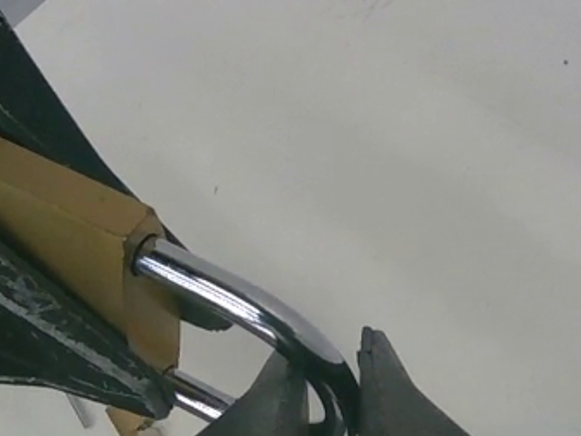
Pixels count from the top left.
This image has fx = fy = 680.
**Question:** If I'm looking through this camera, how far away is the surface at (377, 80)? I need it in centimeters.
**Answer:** 51.9 centimeters

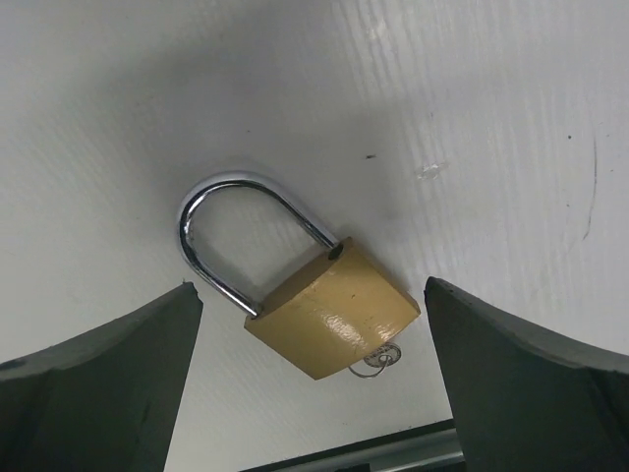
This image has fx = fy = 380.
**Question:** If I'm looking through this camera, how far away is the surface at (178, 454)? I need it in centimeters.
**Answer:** 25.4 centimeters

